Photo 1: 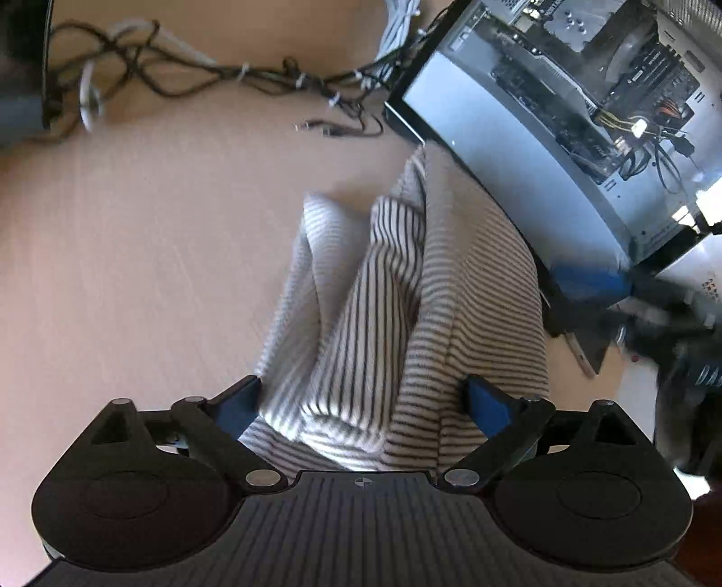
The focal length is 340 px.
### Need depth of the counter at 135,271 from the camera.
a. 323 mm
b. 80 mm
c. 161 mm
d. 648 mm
c

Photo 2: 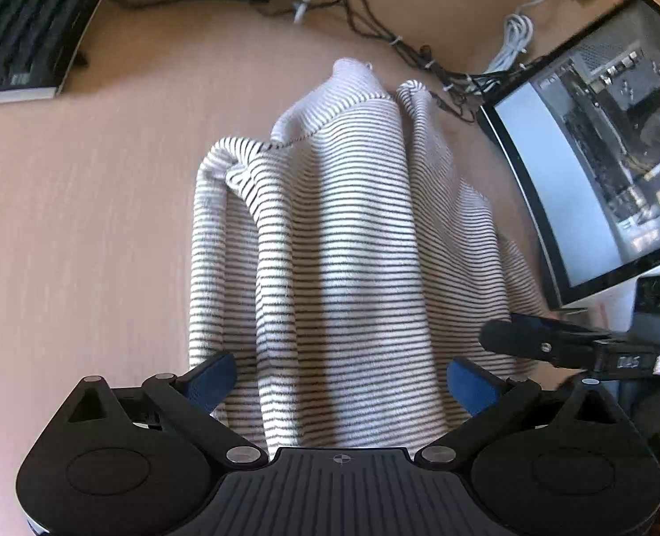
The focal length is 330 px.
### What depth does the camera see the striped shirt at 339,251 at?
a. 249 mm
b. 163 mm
b

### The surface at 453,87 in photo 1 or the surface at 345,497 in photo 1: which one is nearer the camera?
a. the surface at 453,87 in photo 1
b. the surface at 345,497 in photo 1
b

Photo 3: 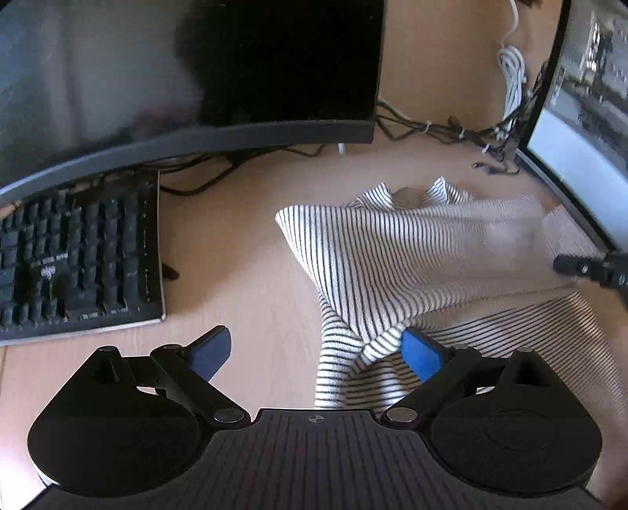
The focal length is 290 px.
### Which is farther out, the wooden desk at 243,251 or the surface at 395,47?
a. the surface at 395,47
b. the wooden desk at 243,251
a

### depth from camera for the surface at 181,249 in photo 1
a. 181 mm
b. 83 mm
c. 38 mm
a

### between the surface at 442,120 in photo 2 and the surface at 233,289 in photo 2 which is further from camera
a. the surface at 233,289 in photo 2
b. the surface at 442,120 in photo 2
b

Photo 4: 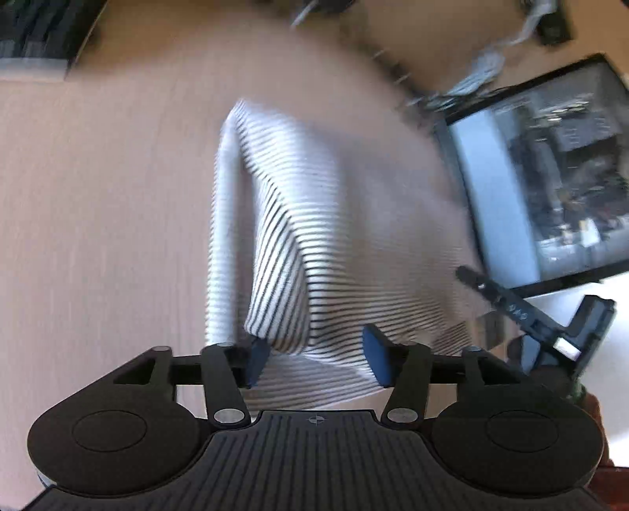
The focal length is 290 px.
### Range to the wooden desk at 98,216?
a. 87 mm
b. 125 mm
b

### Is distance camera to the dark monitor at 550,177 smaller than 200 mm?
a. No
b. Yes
a

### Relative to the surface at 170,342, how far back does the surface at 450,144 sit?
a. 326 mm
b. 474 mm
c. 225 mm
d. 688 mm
a

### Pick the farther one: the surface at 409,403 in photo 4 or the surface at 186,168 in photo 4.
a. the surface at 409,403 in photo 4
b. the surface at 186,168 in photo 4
b

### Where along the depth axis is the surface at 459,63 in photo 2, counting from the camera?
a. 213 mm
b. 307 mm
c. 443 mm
c

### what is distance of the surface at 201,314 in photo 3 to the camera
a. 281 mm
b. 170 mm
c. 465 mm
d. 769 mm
b

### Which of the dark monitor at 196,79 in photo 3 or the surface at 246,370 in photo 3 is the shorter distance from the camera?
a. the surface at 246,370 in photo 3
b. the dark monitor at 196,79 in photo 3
a

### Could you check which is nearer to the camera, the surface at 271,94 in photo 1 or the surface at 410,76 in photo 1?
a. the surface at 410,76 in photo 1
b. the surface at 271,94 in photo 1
b

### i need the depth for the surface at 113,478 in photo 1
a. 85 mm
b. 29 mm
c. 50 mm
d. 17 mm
c

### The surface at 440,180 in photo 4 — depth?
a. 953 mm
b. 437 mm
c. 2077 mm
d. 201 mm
b

